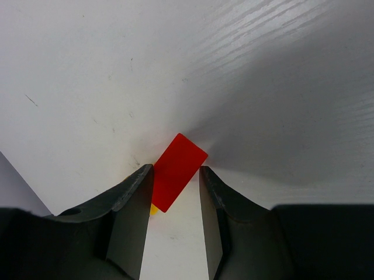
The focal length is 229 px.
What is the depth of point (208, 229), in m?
0.10
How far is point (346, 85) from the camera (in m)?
0.09
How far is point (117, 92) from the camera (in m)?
0.16
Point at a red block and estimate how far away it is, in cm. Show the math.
Pixel: (178, 169)
Opposite edges: (157, 161), (186, 183)
Apparent size = √((186 − 157)² + (183 − 161)²) = 36 px
Physical size ≈ 2.5 cm
Distance from the camera = focal length × physical size / apparent size = 229 × 2.5 / 36 = 15.9 cm
